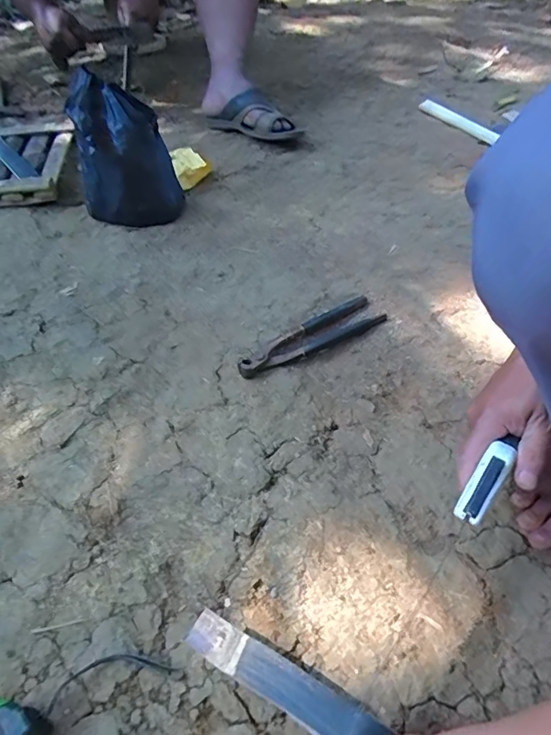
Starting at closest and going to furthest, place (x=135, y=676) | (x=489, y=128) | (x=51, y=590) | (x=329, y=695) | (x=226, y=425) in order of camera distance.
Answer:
(x=329, y=695) → (x=135, y=676) → (x=51, y=590) → (x=226, y=425) → (x=489, y=128)

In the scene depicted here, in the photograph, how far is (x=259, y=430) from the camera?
55.0 centimetres

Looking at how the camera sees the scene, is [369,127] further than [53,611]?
Yes

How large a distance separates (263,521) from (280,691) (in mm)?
154

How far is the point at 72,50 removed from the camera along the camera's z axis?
3.904 feet

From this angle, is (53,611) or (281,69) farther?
(281,69)

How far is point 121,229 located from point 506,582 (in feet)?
2.41

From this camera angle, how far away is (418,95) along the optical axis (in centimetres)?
123.0

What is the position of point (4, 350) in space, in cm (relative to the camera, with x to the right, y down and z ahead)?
(-36.1, -2.2, 63.9)

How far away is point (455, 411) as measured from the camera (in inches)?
22.19

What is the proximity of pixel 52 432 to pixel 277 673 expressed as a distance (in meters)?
0.36

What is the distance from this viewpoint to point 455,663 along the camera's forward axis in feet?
1.31

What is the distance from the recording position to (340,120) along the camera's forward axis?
3.661 ft

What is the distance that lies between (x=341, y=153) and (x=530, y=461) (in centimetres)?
80.7

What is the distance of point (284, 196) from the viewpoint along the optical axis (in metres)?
0.90

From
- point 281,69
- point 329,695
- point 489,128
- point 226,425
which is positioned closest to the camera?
point 329,695

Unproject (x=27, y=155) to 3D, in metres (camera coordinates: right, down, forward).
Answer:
(-0.516, -0.442, 0.997)

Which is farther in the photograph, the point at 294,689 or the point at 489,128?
the point at 489,128

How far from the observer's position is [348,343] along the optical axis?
2.126 ft

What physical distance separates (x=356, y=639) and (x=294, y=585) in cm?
6.9

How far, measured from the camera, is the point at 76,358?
0.62 meters

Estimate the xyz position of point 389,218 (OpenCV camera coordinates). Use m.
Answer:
(0.203, -0.265, 0.850)

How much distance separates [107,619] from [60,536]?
9.5cm
